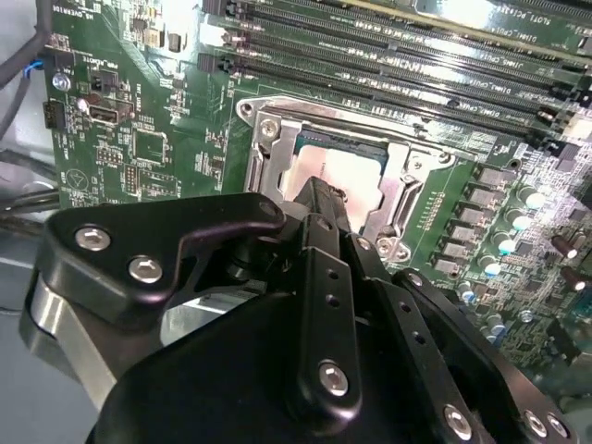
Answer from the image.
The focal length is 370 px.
Looking through the camera, the spot at (333, 107) is about 164 millimetres away.
Looking through the camera, the spot at (171, 51) is about 160 millimetres away.
Looking through the camera, the spot at (353, 227) is about 186 millimetres away.
Looking through the camera, the spot at (362, 425) is about 65 millimetres away.
Looking through the camera, the spot at (262, 399) is about 61 millimetres away.
